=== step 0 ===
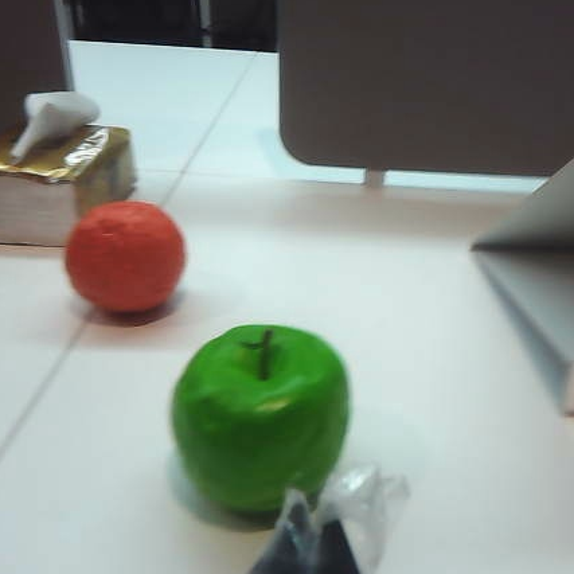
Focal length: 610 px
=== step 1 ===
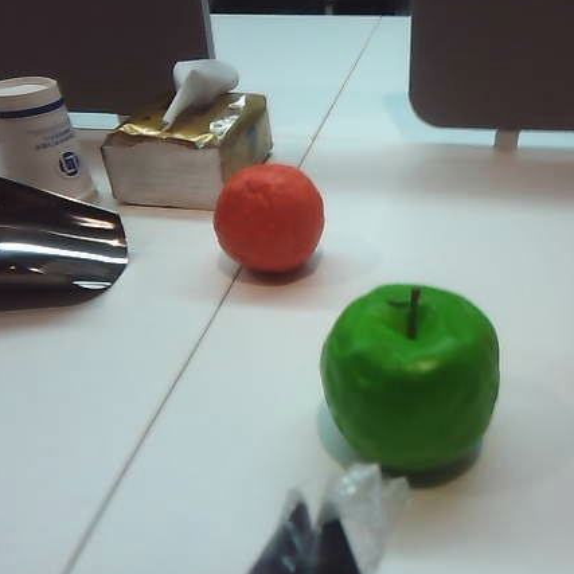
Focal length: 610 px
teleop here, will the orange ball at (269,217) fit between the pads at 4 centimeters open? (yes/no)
No
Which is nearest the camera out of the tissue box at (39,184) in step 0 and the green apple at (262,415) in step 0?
The green apple
